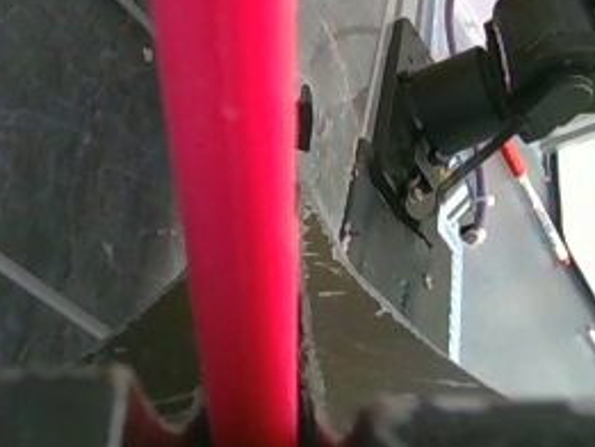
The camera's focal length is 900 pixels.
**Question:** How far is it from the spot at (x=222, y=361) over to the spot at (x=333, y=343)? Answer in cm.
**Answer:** 2.8cm

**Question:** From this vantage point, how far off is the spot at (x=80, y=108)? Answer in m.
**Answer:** 0.320m

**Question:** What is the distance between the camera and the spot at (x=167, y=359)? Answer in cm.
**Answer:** 8.4cm

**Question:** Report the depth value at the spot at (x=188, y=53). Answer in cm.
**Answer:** 4.3cm

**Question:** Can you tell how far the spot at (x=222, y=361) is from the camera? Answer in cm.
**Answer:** 5.7cm

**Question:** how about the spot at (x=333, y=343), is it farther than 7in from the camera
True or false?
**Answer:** false

